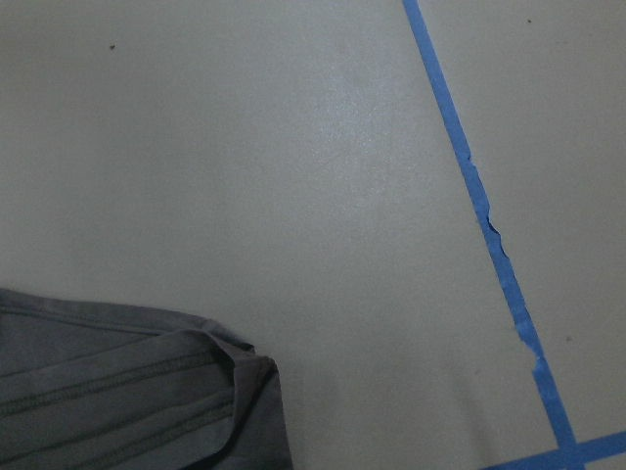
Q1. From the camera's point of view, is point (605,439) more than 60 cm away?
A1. no

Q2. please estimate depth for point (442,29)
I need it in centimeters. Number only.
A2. 31.8

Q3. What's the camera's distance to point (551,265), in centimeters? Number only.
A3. 26.8

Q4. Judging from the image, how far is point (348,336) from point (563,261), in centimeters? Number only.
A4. 13.5

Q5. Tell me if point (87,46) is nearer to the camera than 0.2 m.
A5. no

